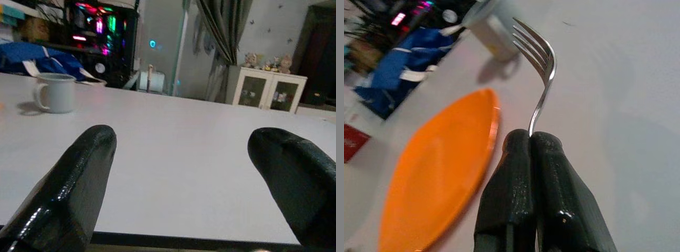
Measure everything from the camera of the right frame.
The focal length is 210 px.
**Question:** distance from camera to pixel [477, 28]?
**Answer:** 27.3 centimeters

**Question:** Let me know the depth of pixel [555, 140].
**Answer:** 8.9 centimeters

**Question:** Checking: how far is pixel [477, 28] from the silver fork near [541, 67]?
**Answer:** 17.3 centimeters

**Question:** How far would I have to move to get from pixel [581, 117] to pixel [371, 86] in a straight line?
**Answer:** 80.6 centimeters

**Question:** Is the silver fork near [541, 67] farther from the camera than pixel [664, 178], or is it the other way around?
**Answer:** the silver fork near [541, 67]

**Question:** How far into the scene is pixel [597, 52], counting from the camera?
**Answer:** 19.4 centimeters

